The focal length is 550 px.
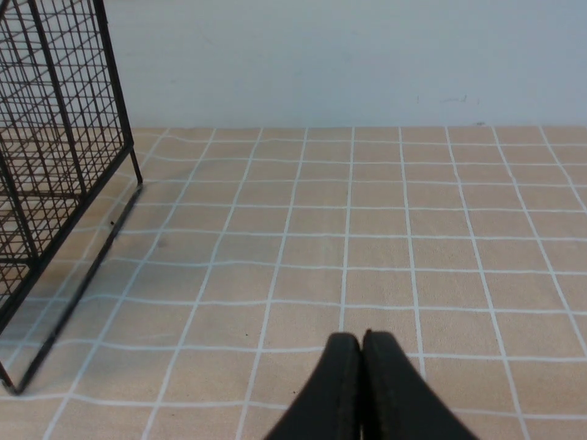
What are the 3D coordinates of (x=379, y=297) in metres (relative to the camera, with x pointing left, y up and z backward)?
(-0.058, -0.053, -0.373)

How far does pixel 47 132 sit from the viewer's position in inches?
23.32

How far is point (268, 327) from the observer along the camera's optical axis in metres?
0.356

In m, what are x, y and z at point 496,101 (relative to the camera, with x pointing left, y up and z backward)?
(-0.210, 0.124, -0.562)

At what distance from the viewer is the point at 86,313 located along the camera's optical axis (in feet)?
1.241

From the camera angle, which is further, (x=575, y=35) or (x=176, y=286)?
(x=575, y=35)

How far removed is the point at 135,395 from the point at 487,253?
0.847 feet

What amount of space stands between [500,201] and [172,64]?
0.345 metres

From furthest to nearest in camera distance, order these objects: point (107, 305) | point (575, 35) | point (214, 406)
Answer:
1. point (575, 35)
2. point (107, 305)
3. point (214, 406)

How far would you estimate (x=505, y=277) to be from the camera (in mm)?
382

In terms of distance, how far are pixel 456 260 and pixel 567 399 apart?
131mm

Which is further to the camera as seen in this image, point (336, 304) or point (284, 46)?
point (284, 46)

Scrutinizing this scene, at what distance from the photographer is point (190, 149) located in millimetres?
568

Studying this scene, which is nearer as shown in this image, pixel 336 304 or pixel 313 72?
pixel 336 304

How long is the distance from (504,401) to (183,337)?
195 millimetres

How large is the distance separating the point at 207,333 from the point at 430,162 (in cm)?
27.9

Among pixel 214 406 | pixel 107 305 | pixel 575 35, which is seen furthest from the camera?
pixel 575 35

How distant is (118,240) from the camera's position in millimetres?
445

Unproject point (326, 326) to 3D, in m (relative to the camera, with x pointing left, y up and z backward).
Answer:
(-0.021, -0.068, -0.353)

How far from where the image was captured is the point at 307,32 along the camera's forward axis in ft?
1.771

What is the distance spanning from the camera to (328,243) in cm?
42.6

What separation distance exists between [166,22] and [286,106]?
13.7 cm

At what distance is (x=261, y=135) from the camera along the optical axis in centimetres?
58.5
